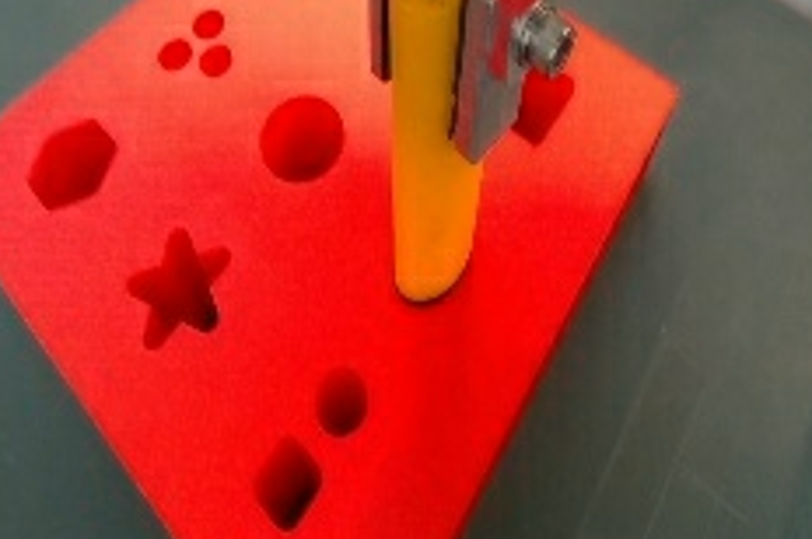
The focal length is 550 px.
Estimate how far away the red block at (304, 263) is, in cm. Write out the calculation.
True size ≈ 23.4 cm
Edges: (25, 95), (526, 397)
Apparent size = √((526 - 25)² + (397 - 95)²) = 585 px
Distance from the camera = focal length × true size / apparent size = 550 × 23.4 / 585 = 22.0 cm
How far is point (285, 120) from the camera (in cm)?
24.4
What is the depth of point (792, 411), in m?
0.230
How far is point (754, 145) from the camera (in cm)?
29.3
